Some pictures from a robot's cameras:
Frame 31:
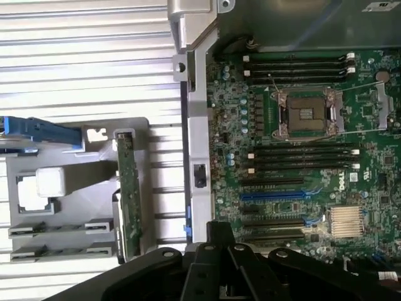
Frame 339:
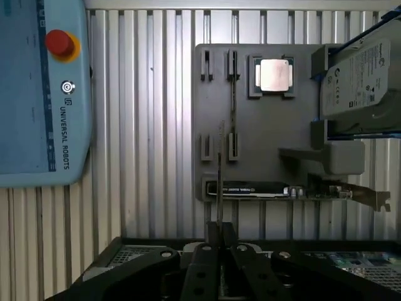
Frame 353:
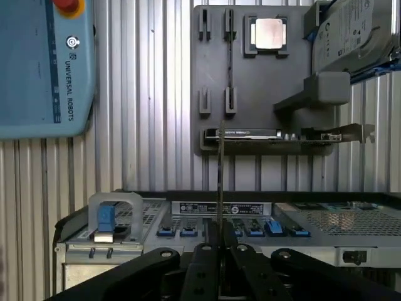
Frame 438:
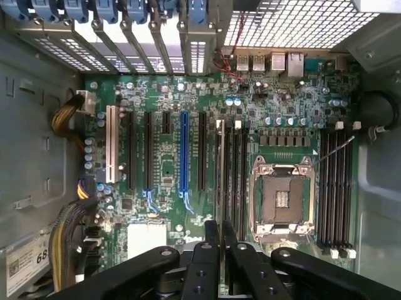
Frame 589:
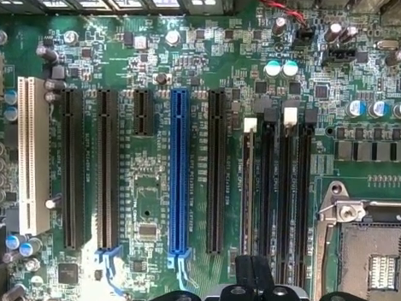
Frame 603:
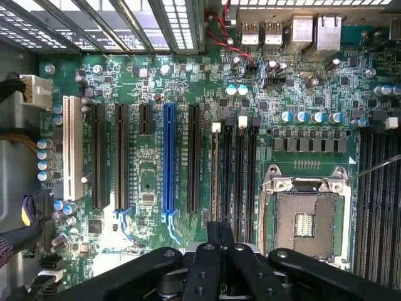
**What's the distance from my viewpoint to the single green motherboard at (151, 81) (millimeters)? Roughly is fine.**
about 209 mm

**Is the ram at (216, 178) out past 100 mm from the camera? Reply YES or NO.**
YES

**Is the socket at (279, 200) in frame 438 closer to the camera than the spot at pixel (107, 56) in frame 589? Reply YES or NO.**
NO

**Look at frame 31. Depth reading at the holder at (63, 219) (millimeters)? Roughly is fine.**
about 371 mm

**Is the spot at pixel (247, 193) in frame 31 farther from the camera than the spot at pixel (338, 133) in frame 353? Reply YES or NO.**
YES

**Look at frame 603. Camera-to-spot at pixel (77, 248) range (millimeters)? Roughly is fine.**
about 218 mm

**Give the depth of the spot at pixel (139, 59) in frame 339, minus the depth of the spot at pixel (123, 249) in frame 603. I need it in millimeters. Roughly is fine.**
127 mm

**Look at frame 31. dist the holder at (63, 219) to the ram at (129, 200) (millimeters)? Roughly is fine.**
about 131 mm

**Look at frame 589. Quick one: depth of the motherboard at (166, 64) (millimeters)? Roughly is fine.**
about 193 mm

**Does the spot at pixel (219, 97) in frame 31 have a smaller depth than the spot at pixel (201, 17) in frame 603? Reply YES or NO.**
NO

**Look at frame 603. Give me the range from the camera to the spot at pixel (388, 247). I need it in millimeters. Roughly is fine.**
about 207 mm

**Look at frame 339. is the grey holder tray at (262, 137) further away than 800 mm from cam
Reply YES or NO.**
NO

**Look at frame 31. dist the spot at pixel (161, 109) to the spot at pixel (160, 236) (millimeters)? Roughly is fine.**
about 196 mm

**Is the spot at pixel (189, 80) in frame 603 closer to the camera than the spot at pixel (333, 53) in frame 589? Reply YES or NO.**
NO

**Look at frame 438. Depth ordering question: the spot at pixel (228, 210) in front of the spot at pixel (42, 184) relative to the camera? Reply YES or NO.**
NO

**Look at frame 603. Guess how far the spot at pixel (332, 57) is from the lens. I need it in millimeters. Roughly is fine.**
about 200 mm

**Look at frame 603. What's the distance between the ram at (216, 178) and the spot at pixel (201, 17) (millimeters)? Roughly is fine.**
about 121 mm

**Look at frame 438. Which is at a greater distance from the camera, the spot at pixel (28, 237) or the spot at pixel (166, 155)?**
the spot at pixel (166, 155)

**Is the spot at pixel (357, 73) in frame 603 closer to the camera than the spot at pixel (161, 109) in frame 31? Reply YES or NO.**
YES

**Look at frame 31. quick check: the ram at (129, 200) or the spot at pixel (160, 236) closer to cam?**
the ram at (129, 200)

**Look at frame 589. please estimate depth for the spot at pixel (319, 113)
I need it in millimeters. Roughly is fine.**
about 183 mm

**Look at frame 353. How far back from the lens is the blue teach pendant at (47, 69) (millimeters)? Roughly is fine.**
about 327 mm

